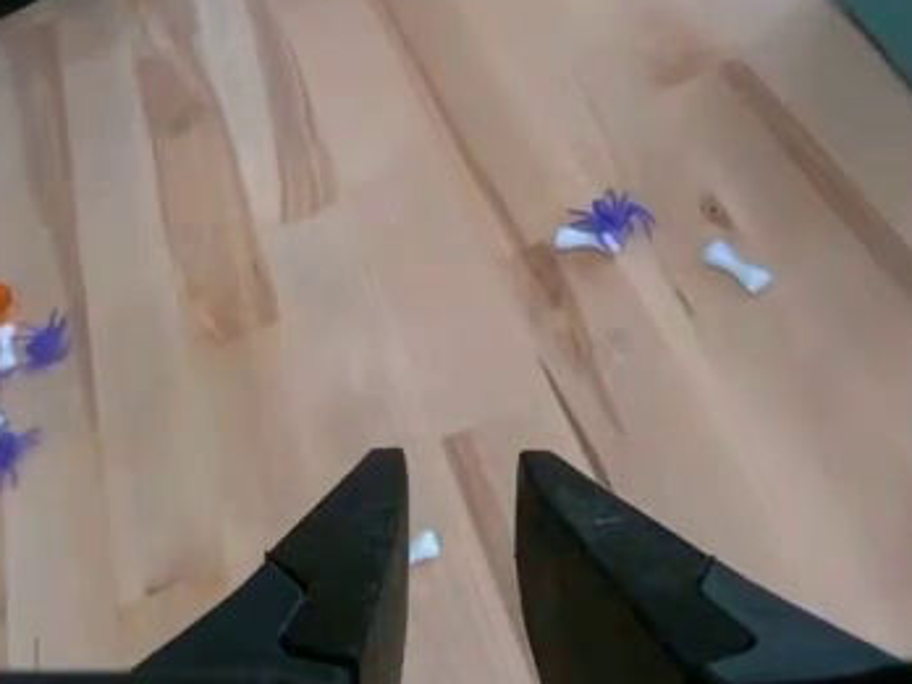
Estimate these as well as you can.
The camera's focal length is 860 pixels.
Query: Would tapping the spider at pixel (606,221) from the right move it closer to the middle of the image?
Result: Yes.
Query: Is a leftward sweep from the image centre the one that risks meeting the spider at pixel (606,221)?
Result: No.
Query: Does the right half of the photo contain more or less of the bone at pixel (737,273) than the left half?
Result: More.
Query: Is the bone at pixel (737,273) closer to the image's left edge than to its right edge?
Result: No.
